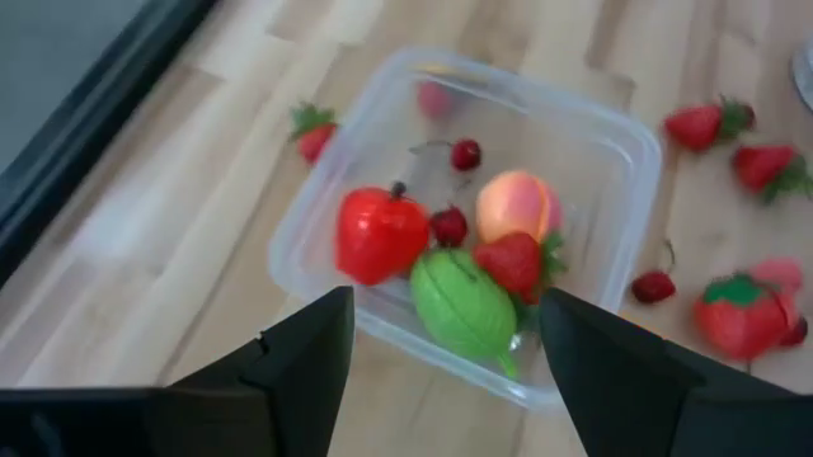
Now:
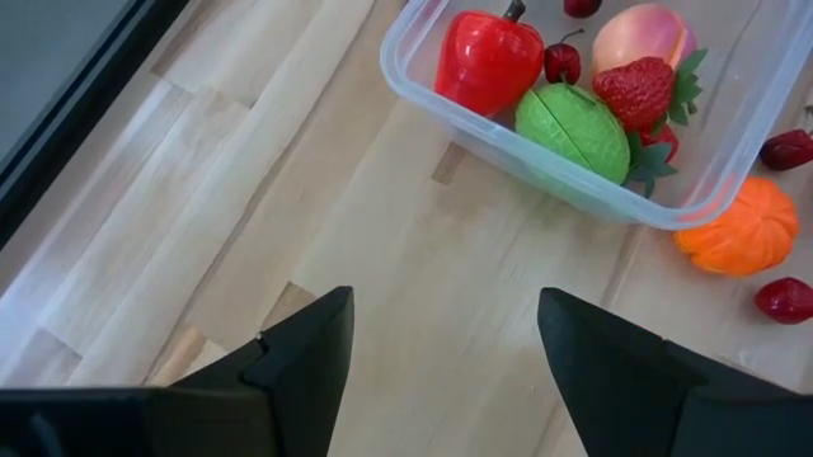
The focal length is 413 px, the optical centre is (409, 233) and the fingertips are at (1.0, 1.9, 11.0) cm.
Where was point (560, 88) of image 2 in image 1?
[446, 261]
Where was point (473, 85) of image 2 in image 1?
[368, 256]
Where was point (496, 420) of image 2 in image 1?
out of view
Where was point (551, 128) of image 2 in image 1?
[440, 304]
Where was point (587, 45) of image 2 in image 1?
[471, 202]
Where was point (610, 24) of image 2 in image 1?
[488, 189]
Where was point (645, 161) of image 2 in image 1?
[531, 317]
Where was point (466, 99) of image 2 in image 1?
[364, 269]
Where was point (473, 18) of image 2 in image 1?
[362, 197]
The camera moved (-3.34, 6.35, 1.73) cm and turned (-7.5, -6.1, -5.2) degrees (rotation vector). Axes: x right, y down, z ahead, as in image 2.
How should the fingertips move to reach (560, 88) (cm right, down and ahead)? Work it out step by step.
Same point in image 1: (446, 261)
Lens distortion: small
Corrected for the turn = (446, 261) rotated by (7.5, 6.1, 5.2) degrees = (491, 212)
Parallax in y = 212 - 88 = 124 px
Pixels from centre = 212 - 233 = -21 px
Depth = (focal length * move down - pixels from centre * move ahead) / parallax = (413 * 6.35 - (-21) * 1.73) / 124 = (2622.55 - (-36.33)) / 124 = 2658.88 / 124 = 21.4 cm
Right of the camera = (x - centre x) * depth / focal length = (560 - 409) * 21.4 / 413 = 7.8 cm
Down from the camera = (y - centre y) * depth / focal length = (88 - 233) * 21.4 / 413 = -7.5 cm
Offset = (right, down, depth) - fingertips = (7.8, -7.5, 21.4) - (1.0, 1.9, 11.0) = (6.8, -9.4, 10.4) cm
Would closing now pinch that exact spot? no
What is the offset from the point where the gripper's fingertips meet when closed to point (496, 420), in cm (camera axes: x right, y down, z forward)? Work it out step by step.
Same point in image 1: out of view, so can't triangulate
Depth ≈ 22.0 cm
Right of the camera = (x - centre x) * depth / focal length = (496 - 409) * 22.0 / 413 = 4.6 cm
Down from the camera = (y - centre y) * depth / focal length = (420 - 233) * 22.0 / 413 = 10.0 cm
Offset = (right, down, depth) - fingertips = (4.6, 10.0, 22.0) - (1.0, 1.9, 11.0) = (3.6, 8.1, 11.0) cm
Would closing now pinch that exact spot? no
